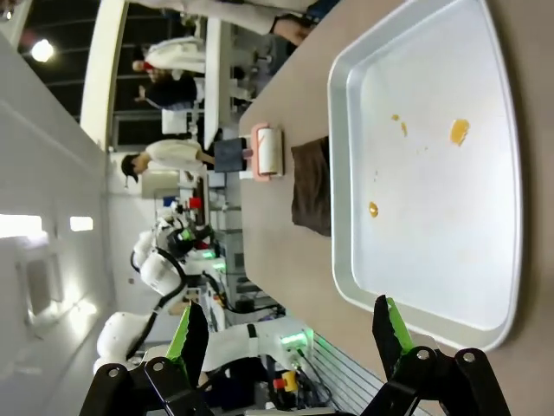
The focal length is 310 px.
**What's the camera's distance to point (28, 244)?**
About 231 centimetres.

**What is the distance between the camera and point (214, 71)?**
About 199 centimetres from the camera.

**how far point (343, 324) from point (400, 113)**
Approximately 35 centimetres.

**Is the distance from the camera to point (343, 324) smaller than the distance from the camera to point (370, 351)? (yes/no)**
No

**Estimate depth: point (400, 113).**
I'd say 35 centimetres.

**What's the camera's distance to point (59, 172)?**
Roughly 315 centimetres.

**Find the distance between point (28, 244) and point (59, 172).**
119 centimetres or so.

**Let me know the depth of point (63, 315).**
It's 288 centimetres away.

